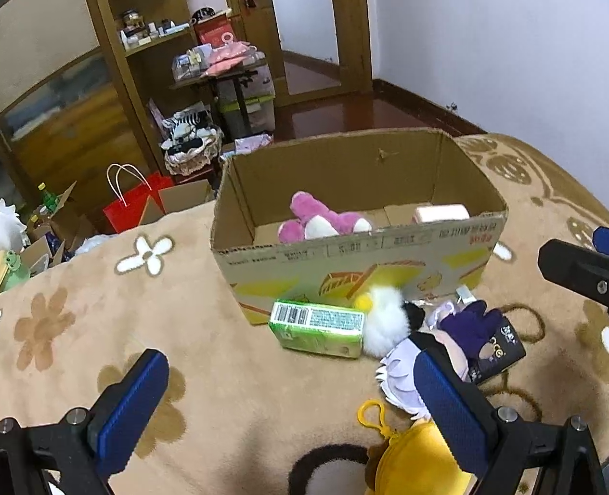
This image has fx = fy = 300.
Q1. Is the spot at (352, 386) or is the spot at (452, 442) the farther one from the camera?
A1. spot at (352, 386)

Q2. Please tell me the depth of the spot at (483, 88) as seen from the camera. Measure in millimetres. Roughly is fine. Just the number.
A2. 1138

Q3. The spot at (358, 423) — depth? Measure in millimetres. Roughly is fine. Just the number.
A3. 209

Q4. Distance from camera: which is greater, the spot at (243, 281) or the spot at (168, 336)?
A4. spot at (168, 336)

